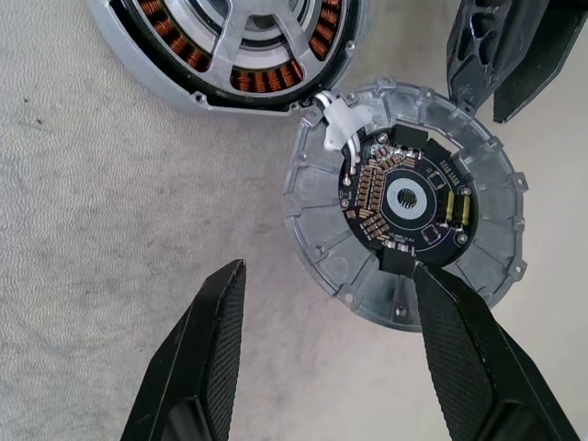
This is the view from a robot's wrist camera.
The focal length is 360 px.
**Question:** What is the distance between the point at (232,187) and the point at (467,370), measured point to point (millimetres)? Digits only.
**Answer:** 122

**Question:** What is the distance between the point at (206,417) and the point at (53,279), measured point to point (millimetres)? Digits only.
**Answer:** 100

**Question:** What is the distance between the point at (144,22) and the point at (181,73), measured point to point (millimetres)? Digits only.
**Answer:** 18

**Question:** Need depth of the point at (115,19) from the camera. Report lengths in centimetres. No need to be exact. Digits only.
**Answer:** 11

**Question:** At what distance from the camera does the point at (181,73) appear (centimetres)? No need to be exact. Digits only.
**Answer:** 12

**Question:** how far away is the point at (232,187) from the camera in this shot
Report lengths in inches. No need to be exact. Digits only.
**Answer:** 7

